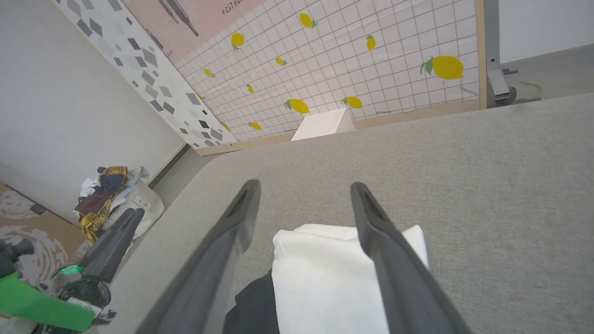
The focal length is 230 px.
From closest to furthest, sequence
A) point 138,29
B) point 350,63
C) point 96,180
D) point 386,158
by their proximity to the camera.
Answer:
point 386,158, point 350,63, point 138,29, point 96,180

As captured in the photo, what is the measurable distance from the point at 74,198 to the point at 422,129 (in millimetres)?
1884

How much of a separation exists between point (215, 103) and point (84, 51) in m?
1.00

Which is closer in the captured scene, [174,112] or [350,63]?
[350,63]

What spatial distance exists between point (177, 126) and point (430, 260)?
1795 millimetres

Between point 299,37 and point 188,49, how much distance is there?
0.59 meters

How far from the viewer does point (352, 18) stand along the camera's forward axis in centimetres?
72.6

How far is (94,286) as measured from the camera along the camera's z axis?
0.829ft

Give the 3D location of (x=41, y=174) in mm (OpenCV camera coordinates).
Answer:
(-1480, 44, 1251)

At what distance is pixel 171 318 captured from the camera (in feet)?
0.16

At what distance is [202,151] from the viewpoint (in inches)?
71.49

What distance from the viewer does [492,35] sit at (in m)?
0.71

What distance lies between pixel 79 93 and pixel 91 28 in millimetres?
429

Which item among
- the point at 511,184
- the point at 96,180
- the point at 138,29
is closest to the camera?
the point at 511,184

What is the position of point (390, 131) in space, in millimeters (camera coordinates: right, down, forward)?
(153, -58, 379)

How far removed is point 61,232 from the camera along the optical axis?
1271mm

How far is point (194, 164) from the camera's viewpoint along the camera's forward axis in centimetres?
178.5

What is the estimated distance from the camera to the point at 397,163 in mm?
319

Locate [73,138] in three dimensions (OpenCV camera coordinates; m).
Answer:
(-1.403, -0.182, 1.380)

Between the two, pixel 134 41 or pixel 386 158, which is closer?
pixel 386 158

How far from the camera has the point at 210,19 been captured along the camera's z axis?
0.92m

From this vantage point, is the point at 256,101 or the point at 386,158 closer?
the point at 386,158

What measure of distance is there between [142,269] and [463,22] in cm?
99.7
